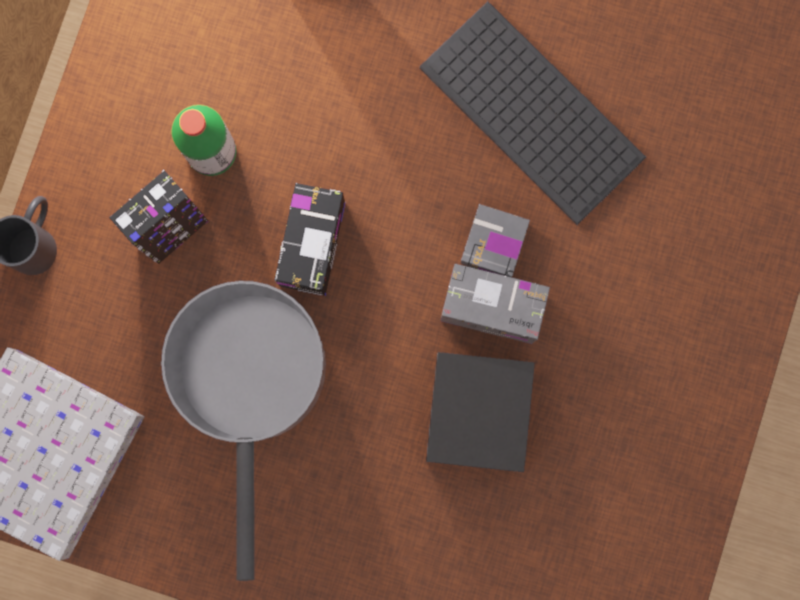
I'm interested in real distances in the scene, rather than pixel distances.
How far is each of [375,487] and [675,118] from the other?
0.638 m

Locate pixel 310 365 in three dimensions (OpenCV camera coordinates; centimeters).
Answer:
(-11.8, 8.6, 178.9)

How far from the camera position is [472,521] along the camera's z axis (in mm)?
1770

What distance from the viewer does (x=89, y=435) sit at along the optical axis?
1733 mm

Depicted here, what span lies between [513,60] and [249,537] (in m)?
0.719

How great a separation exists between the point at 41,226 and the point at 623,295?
0.776 m

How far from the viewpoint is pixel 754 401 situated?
1786mm

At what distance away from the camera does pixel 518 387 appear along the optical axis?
1.734 m

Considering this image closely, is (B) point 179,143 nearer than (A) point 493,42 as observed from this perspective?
Yes

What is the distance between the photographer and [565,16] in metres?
1.844

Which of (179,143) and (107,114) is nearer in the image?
(179,143)

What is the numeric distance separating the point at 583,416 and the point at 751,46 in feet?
1.814

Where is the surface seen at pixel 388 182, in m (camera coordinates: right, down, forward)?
(-0.015, -0.158, 1.820)

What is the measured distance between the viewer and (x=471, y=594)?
1.760 metres

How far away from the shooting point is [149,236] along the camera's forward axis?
1.659 meters

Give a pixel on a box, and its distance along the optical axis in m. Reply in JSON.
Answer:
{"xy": [55, 452], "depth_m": 1.731}

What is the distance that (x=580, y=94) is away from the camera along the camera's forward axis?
1.818 meters
